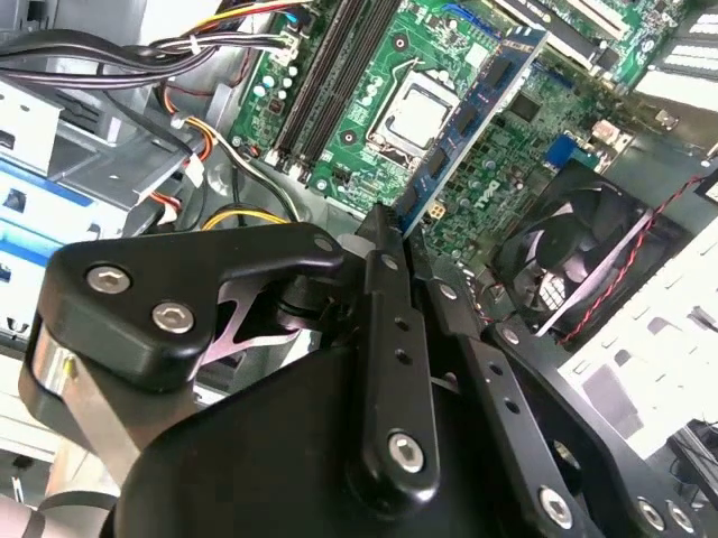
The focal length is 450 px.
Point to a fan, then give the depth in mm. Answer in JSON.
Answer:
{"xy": [572, 241], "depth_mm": 264}

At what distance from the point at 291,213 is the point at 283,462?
0.304 metres

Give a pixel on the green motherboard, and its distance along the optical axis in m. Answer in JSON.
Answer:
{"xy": [369, 67], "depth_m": 0.313}

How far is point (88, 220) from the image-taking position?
205 mm

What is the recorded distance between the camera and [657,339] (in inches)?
17.59

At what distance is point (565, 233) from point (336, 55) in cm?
19.3

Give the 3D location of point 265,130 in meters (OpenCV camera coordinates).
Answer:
(-0.069, -0.101, 0.333)

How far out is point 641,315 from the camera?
0.230 metres

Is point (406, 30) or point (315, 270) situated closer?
point (315, 270)

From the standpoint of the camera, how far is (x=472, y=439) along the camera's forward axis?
82 millimetres

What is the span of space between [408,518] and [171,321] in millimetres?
48

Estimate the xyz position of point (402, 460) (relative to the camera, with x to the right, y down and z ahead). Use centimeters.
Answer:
(0.6, 2.8, 6.4)

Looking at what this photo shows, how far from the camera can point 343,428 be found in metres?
0.075

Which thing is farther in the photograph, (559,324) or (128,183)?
(559,324)

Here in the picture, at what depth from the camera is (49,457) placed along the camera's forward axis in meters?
0.521

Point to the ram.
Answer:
(478, 107)

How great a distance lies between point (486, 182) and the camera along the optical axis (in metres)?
0.357

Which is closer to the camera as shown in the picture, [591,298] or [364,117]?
[591,298]

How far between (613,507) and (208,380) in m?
0.230

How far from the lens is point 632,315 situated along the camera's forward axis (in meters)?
0.231
